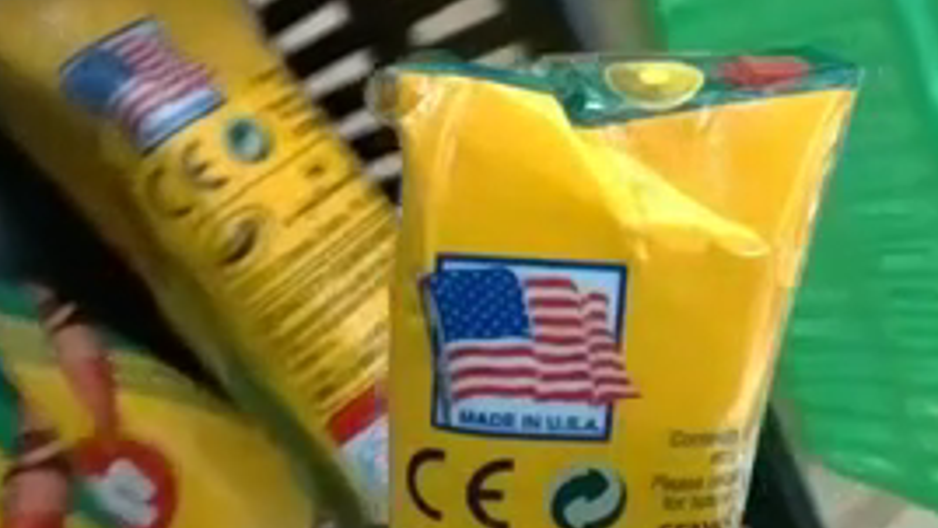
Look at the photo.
Query: Looking at the picture, is the small printed flag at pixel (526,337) down or up from the yellow packet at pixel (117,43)? Just say which.
Result: Down
Query: Left or right: which way does the yellow packet travel to reach the small printed flag in this shot?
Result: Right
Query: is the small printed flag closer to the camera than the yellow packet or farther? one word please
Result: Closer
Query: Would you say the small printed flag is narrower than 30 mm?
Result: Yep
